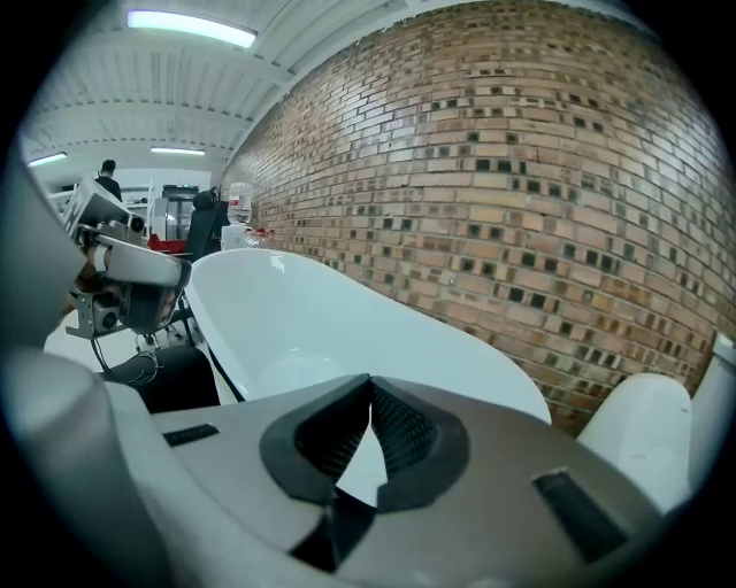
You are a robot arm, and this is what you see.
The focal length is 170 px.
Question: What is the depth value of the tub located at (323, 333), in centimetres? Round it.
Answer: 88 centimetres

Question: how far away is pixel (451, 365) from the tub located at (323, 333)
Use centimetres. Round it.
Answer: 62 centimetres

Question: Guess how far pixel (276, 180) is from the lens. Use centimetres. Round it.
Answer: 131 centimetres

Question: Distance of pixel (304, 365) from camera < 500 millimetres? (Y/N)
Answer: N

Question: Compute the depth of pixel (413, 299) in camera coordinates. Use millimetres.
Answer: 693 millimetres

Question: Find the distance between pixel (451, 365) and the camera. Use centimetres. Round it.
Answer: 54 centimetres

